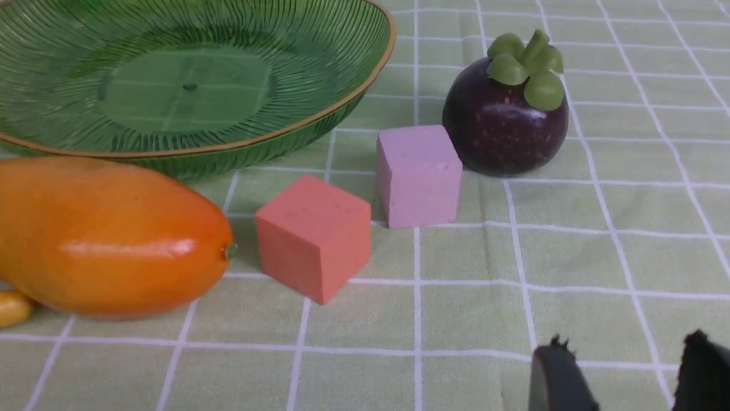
The distance between the lens and pixel (545, 84) is 308mm.
The range from the camera to pixel (381, 192) is 319mm.
The 3D distance between pixel (545, 84) and pixel (232, 96) comes to 191mm.
Depth comparison of pixel (230, 32) and pixel (707, 362): the farther is pixel (230, 32).
Checking pixel (58, 331) against pixel (232, 96), the one with less depth is pixel (58, 331).
The z-distance from the camera to pixel (78, 115) is 384mm.
The Euclidean distance from pixel (78, 115) to pixel (381, 192) measures 192mm.
